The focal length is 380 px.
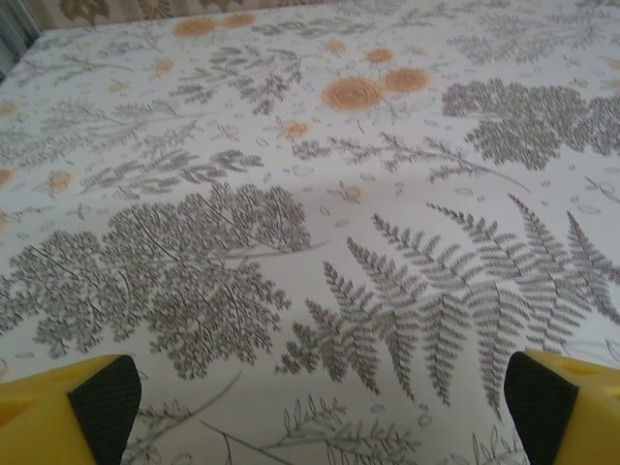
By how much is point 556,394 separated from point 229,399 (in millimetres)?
111

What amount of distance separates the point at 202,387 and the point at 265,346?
0.03 m

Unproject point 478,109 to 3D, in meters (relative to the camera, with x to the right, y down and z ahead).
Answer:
(0.106, -0.080, 0.242)

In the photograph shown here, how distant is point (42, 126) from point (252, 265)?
20.4 cm

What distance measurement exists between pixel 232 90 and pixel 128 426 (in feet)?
0.78

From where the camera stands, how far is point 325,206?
0.658ft

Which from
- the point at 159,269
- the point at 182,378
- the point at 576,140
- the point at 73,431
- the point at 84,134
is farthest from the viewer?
the point at 84,134

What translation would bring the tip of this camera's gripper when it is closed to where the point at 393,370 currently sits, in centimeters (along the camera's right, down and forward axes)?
(3.0, 1.9, 5.3)

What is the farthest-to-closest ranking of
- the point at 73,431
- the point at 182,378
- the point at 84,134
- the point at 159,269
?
the point at 84,134, the point at 159,269, the point at 182,378, the point at 73,431

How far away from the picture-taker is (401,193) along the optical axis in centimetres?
20.3

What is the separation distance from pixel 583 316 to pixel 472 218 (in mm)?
63

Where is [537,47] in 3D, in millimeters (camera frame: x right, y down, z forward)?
(170, -141, 283)

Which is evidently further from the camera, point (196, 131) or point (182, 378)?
point (196, 131)

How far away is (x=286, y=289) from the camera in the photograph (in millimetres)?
172

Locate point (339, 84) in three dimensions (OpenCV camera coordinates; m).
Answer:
(0.019, -0.106, 0.270)

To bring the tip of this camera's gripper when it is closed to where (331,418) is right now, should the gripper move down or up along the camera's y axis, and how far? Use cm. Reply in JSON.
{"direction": "down", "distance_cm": 3.4}

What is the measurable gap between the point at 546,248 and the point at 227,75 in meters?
0.25

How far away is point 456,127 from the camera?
0.23m

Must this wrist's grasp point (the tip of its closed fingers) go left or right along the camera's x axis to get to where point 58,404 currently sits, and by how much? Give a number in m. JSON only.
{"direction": "left", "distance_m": 0.048}

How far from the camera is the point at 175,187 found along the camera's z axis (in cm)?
21.7

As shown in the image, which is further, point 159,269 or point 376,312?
point 159,269

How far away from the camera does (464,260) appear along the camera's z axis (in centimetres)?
17.5

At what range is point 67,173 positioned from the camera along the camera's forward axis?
231mm

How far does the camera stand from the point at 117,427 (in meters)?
0.09

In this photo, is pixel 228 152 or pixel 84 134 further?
pixel 84 134

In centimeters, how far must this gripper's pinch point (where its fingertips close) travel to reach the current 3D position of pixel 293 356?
6.2

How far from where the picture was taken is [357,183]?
20.9 centimetres
